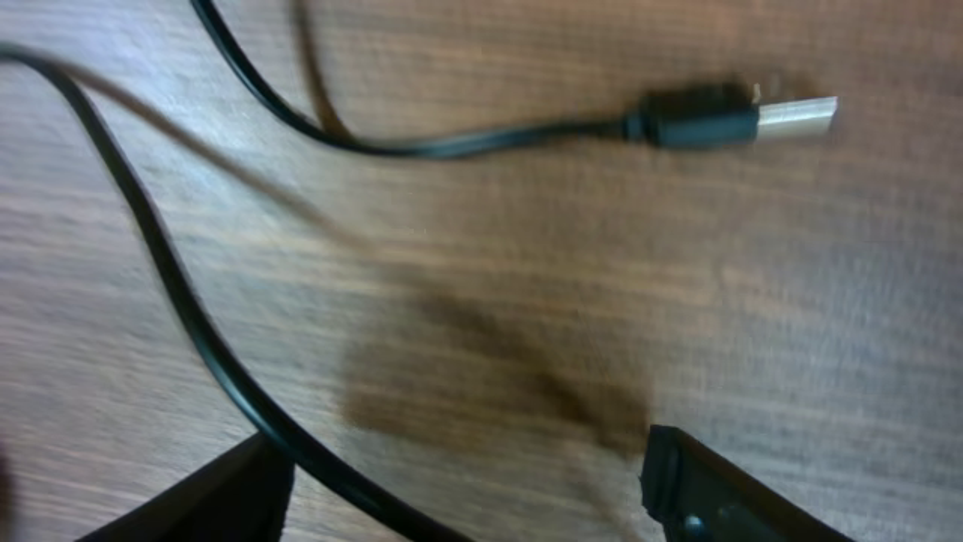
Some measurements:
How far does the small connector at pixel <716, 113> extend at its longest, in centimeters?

3.8cm.

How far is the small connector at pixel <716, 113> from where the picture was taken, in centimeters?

8.2cm.

